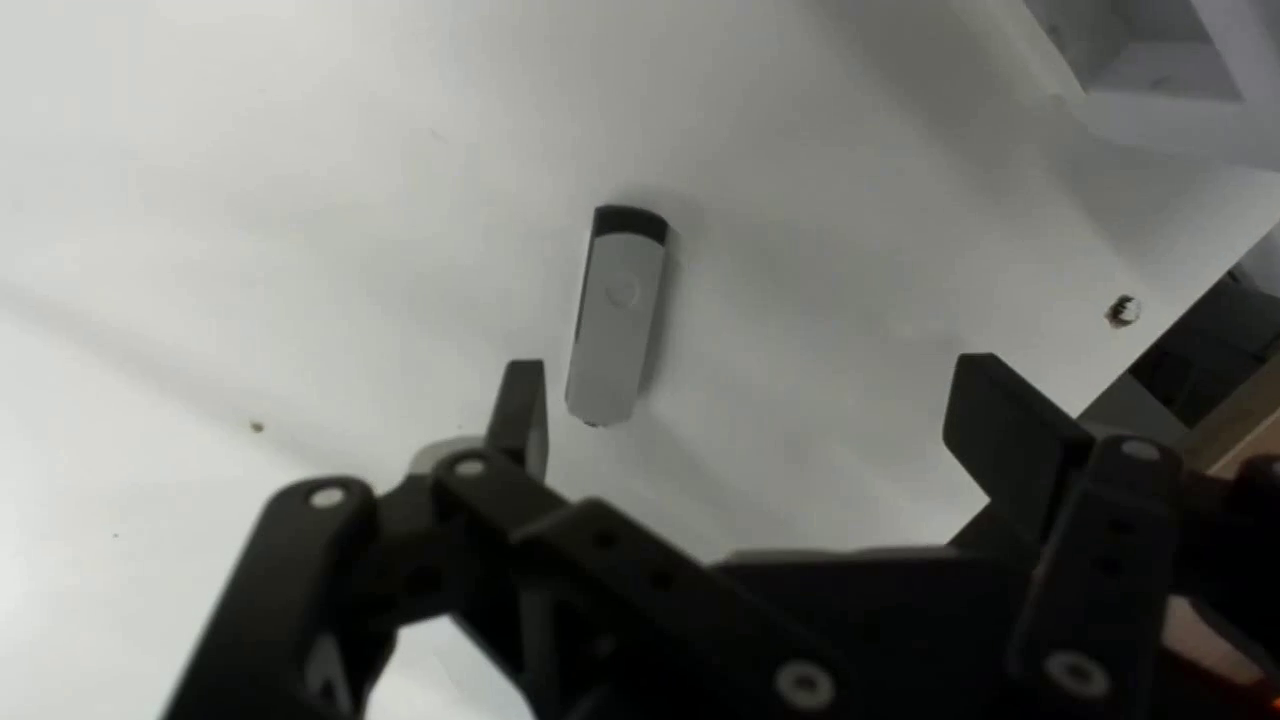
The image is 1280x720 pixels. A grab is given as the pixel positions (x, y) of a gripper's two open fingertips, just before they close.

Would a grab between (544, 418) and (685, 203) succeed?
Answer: No

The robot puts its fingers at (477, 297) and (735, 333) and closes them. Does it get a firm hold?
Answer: Yes

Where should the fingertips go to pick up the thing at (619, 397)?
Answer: [[530, 306], [689, 325]]

